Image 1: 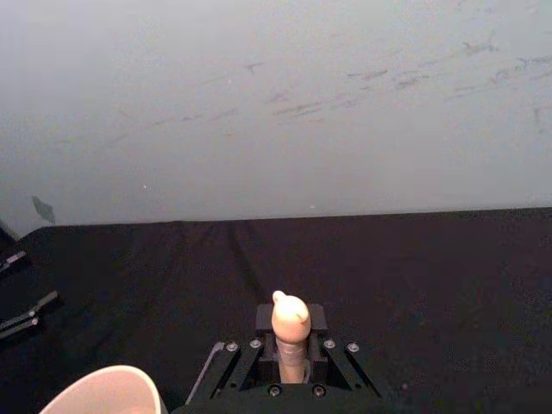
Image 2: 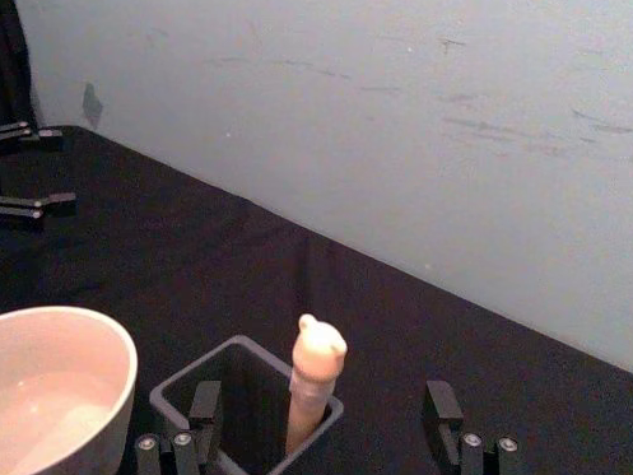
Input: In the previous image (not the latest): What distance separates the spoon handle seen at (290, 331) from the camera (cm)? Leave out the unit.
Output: 14.0
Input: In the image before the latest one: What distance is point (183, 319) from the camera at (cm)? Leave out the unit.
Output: 40.7
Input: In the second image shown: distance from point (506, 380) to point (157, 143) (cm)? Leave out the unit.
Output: 55.8
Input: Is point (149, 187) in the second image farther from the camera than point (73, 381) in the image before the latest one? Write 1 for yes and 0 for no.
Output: 1
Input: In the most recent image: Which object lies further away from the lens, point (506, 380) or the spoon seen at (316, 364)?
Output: point (506, 380)
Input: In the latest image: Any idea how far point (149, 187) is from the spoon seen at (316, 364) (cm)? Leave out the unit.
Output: 53.1
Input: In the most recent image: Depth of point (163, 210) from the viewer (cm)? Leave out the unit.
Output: 59.0
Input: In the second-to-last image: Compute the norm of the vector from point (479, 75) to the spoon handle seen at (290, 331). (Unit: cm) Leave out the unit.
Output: 30.9
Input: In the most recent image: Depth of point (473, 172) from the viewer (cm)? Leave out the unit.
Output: 42.8
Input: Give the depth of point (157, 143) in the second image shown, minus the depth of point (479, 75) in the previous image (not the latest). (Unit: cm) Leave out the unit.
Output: 40.3
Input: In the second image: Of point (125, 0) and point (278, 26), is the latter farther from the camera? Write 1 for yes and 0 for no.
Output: 0
